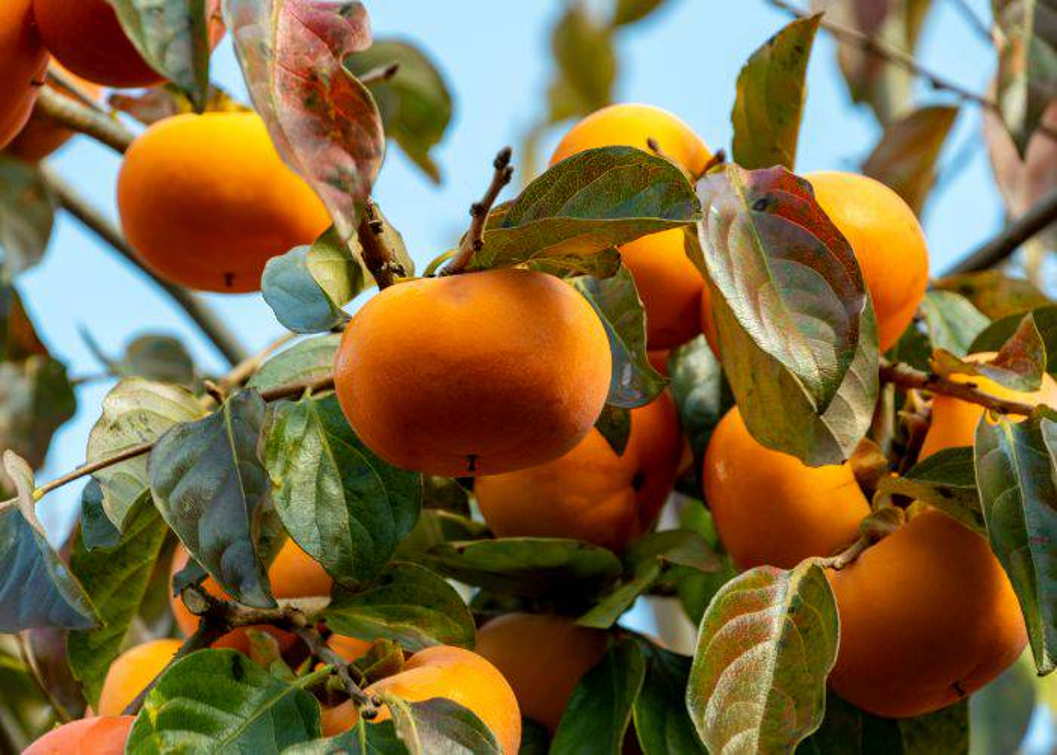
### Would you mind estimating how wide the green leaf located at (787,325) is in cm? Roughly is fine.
4 centimetres

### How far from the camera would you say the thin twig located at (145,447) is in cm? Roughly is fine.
64 centimetres

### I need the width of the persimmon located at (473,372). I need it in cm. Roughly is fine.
7 centimetres

